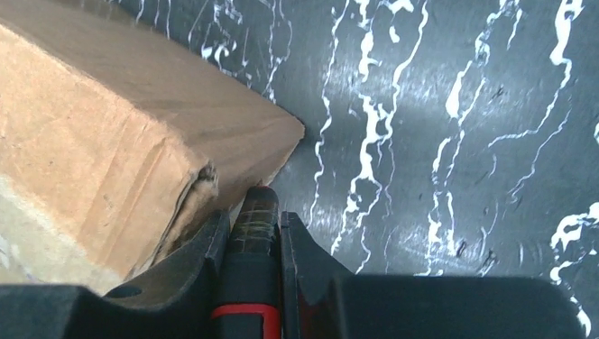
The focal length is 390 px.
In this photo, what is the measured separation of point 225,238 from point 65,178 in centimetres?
5.1

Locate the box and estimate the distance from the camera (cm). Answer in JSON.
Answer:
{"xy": [29, 117], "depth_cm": 11.1}

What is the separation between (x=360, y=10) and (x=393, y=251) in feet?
0.611

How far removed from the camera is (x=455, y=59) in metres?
0.286

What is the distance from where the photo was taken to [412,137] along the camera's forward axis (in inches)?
11.77

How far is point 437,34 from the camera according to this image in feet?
0.936

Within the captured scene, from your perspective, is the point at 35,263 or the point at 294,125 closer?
the point at 35,263

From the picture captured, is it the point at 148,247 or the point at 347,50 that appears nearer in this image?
the point at 148,247

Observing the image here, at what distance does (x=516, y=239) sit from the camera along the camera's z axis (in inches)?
11.70

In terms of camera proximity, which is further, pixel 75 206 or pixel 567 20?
pixel 567 20

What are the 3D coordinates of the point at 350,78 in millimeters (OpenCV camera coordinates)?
(38, -69, 300)

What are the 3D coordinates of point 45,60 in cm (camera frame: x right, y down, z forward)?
(-7.4, -3.2, 10.9)

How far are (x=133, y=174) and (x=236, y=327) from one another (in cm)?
5.1

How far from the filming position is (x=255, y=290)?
0.097 m

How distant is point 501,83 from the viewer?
0.929 feet

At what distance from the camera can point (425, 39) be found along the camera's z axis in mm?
287

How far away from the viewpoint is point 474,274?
320 millimetres

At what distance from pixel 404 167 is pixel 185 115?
0.698 ft
